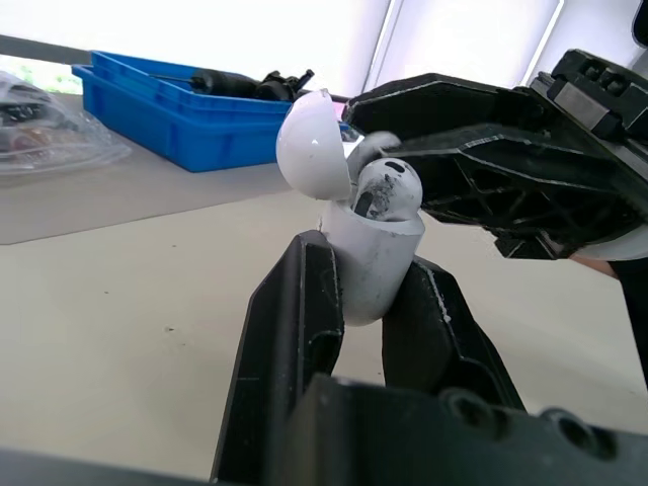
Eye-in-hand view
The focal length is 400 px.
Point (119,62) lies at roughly 42.6 cm from the camera.
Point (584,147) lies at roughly 10.4 cm from the camera.
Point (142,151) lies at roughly 44.8 cm from the camera.
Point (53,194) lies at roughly 31.8 cm from the camera.
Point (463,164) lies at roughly 8.7 cm from the camera.
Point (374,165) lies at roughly 7.9 cm from the camera.
